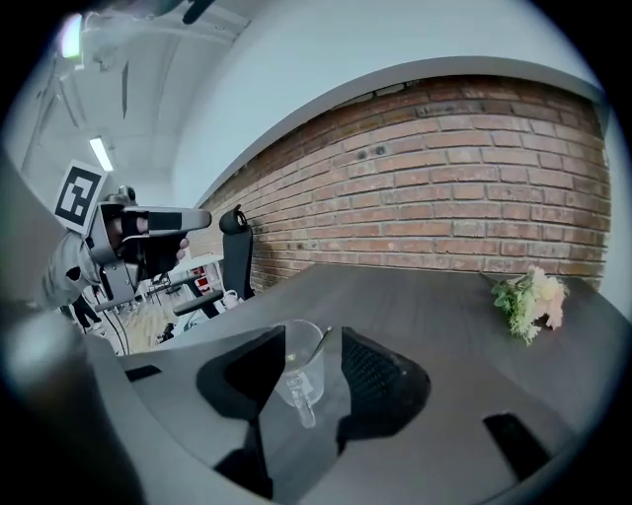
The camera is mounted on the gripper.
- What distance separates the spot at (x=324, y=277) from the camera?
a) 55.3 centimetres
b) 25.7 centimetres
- a)
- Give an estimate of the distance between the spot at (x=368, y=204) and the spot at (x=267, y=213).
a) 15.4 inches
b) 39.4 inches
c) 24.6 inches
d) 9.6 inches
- c)
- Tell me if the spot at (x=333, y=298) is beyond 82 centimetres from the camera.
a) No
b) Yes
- a)
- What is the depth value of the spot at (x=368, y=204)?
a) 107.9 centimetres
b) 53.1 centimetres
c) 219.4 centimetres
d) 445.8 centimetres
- b)
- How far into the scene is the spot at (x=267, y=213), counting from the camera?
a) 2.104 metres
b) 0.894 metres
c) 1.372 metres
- b)
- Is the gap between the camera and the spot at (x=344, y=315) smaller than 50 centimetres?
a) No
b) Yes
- b)
